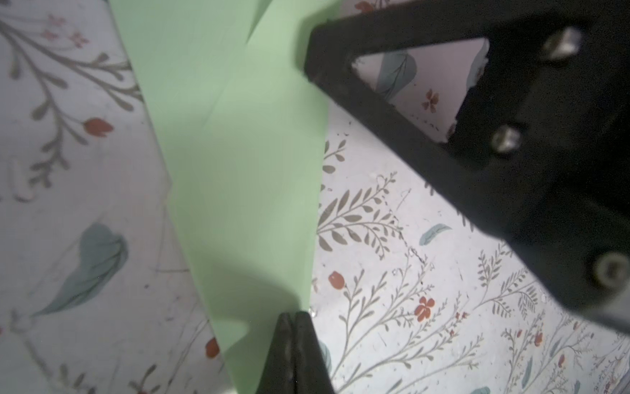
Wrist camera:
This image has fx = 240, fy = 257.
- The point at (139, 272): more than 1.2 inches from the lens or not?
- yep
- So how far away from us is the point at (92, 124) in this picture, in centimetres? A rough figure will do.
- roughly 6 centimetres
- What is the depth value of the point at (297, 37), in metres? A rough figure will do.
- roughly 0.08 metres
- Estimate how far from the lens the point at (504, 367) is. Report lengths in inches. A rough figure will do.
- roughly 7 inches
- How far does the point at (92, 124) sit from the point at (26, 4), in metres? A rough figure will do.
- roughly 0.03 metres
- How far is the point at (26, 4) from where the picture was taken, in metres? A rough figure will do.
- roughly 0.05 metres
